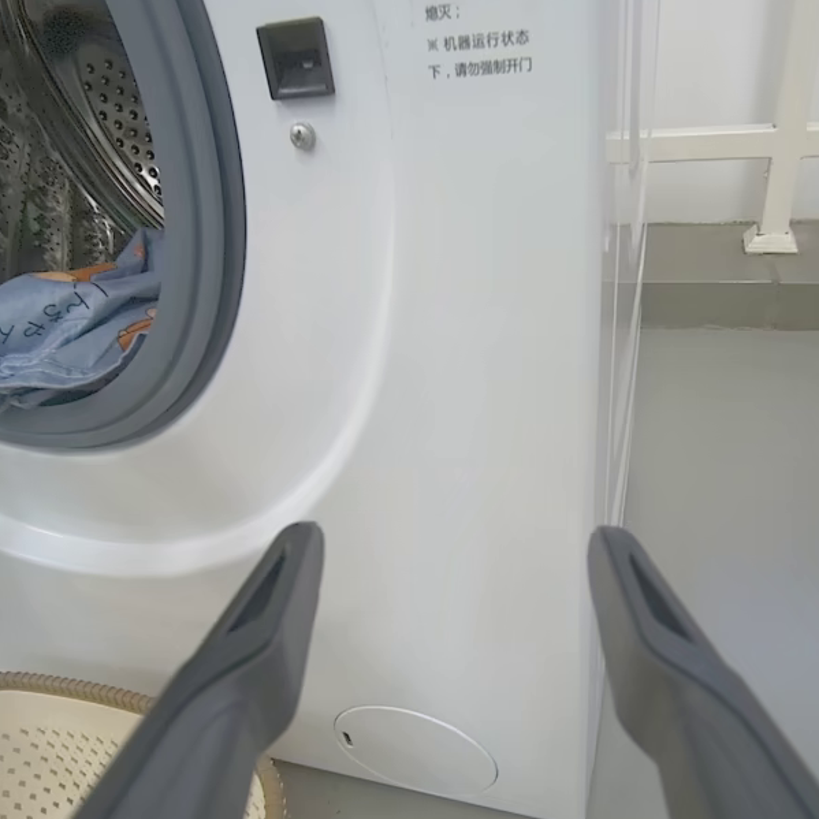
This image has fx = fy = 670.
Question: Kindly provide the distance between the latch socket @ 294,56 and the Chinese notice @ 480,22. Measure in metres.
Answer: about 0.067 m

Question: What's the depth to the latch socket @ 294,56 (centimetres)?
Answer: about 20.3 cm

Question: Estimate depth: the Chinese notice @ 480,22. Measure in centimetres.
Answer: about 16.8 cm

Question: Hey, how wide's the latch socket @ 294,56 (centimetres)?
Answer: about 2.1 cm

